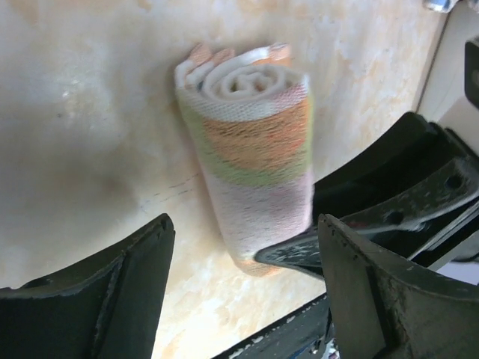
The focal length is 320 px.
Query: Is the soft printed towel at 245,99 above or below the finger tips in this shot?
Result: Above.
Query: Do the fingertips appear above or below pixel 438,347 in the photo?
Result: Above.
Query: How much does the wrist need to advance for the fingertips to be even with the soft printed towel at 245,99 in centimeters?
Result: 3.4
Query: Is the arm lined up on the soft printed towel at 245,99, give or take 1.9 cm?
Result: No.
